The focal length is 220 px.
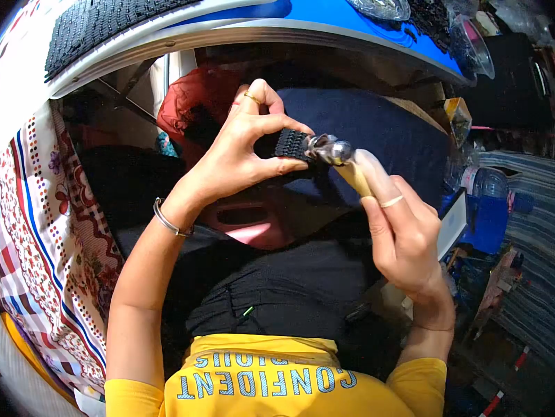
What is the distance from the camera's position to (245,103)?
18.7 cm

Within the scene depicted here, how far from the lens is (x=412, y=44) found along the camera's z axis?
0.552 feet

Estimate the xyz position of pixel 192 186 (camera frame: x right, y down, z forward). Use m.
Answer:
(-0.083, -0.022, 0.197)

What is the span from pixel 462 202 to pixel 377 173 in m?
0.963

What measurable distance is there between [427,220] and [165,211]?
0.802ft

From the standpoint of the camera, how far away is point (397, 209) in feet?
0.453

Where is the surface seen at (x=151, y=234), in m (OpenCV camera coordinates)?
(-0.146, 0.030, 0.216)

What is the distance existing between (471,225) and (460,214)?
12.9cm

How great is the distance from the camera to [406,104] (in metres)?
0.245

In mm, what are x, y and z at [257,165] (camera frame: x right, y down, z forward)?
(-19, -40, 196)

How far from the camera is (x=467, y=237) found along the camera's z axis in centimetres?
74.2

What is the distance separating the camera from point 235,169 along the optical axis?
19.2cm

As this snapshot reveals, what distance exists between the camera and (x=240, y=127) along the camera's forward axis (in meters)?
0.179

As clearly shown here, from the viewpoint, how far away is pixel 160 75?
56.9cm

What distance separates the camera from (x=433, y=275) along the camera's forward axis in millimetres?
167
